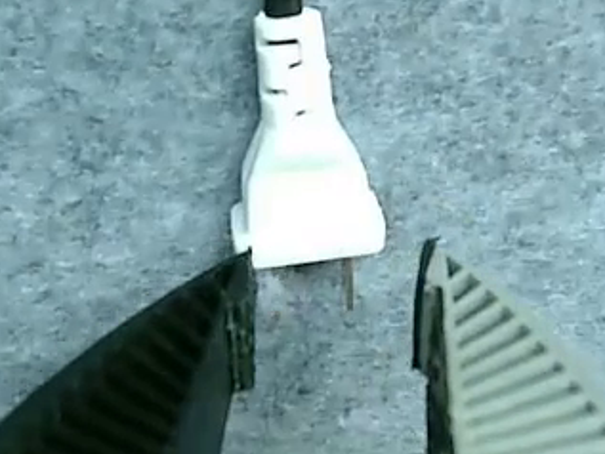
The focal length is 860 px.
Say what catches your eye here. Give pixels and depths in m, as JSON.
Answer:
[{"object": "white two-prong plug", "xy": [304, 178], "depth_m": 0.134}]

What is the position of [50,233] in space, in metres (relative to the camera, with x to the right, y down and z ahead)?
(-0.041, 0.001, 0.139)

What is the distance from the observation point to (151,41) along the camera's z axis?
122mm

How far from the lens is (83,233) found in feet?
0.460

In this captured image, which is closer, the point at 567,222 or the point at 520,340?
the point at 520,340

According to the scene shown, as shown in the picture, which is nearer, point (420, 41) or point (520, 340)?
point (520, 340)

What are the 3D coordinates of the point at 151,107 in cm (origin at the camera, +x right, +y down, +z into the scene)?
(-2.3, -1.8, 12.9)

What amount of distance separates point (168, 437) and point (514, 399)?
37mm

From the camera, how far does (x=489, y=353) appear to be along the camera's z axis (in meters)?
0.101

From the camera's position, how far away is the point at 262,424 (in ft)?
0.561

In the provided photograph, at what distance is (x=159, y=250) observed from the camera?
14.4 centimetres

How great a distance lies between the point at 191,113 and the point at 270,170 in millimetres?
15

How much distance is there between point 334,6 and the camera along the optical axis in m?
0.123

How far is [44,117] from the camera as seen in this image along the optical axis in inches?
5.02

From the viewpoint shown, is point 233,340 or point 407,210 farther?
point 407,210

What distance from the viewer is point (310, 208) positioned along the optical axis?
136 mm

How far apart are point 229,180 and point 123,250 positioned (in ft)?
0.072

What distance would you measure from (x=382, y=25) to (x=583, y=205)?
5.1 centimetres
